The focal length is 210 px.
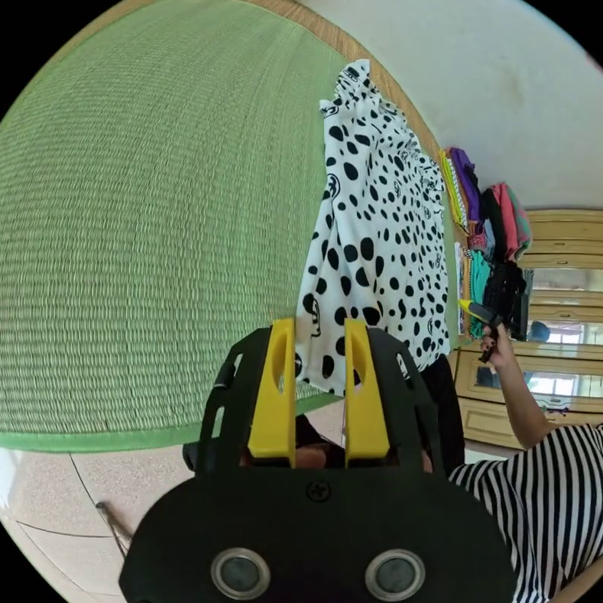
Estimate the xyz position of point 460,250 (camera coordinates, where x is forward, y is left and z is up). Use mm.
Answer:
(686, -605, 218)

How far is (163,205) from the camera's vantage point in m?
0.14

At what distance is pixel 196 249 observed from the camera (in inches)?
6.22

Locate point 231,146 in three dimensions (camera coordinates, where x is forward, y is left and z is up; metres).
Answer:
(0.178, 0.070, 0.153)

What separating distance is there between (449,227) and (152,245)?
86.2cm

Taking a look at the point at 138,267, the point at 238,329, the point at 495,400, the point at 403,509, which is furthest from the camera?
the point at 495,400

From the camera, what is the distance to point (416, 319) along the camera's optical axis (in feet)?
1.25

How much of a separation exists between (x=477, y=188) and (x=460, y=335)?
2.246 feet

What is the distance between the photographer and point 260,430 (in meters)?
0.06

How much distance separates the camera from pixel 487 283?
83.2 centimetres

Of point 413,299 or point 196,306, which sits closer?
point 196,306

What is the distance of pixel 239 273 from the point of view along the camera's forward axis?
0.18m

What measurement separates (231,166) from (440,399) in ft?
2.07

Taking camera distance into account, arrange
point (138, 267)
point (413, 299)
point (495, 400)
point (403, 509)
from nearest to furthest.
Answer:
point (403, 509) → point (138, 267) → point (413, 299) → point (495, 400)

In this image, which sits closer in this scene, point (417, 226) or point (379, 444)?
point (379, 444)

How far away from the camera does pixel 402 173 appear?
40.0cm

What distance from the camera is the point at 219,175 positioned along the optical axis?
6.75 inches

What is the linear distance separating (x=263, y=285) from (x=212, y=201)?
86 mm

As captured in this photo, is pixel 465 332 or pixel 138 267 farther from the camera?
pixel 465 332

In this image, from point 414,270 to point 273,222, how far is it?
1.025 feet

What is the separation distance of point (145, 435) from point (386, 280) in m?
0.35

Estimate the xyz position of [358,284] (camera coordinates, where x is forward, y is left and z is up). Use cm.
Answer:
(25.7, -6.8, 2.1)

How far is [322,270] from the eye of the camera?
0.23m
